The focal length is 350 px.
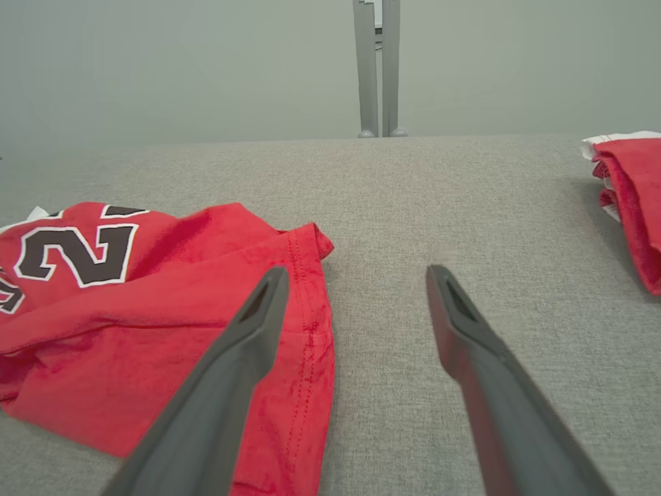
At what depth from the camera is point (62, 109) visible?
2.600 feet

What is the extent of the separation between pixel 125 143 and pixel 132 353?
82.5 centimetres

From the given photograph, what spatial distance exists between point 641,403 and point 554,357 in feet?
0.14

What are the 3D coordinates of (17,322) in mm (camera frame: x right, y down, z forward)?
(-168, 40, 185)

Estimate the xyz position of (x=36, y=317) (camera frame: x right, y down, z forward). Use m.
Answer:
(-0.156, 0.037, 0.184)

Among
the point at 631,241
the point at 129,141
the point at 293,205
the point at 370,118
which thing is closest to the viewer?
the point at 631,241

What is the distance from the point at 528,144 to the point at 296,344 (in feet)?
1.14

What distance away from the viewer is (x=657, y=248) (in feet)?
0.64

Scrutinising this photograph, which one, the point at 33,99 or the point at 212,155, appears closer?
the point at 212,155

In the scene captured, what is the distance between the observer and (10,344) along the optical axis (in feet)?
0.58

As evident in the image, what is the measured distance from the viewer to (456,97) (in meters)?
0.67

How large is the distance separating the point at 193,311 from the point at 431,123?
666mm

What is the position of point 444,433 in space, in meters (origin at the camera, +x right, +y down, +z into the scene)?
(0.056, 0.091, 0.167)

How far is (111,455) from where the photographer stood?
18.0 centimetres

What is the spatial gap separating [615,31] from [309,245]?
2.306 ft

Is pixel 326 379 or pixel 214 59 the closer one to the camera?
pixel 326 379

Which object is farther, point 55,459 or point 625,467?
point 55,459

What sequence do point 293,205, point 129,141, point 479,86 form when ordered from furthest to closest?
point 129,141 → point 479,86 → point 293,205

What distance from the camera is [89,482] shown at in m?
0.17

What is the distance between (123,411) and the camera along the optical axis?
0.550ft

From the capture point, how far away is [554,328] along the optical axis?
0.650 feet

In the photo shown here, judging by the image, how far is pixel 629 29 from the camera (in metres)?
0.54

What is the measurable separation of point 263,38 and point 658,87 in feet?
2.42
